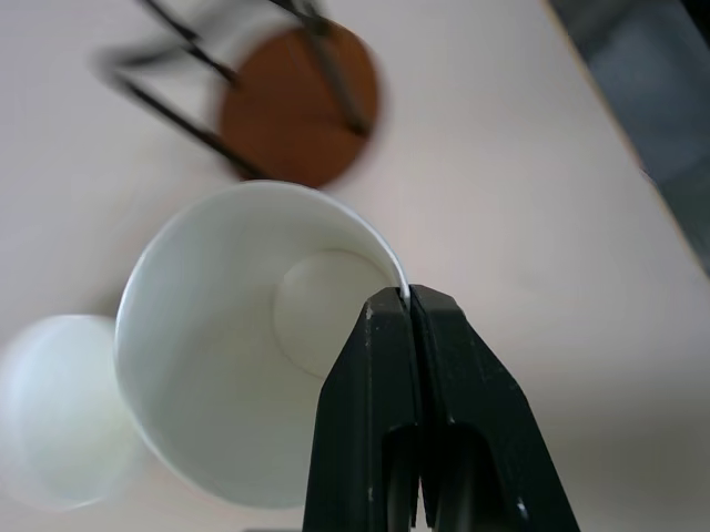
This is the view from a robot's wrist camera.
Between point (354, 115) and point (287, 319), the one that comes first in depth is point (287, 319).
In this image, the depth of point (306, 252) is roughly 153 mm.
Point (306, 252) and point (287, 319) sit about 31 mm from each other.
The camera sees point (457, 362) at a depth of 66 mm.
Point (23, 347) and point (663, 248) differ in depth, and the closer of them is point (23, 347).
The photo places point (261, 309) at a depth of 159 mm.
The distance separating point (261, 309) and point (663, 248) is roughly 194 mm.
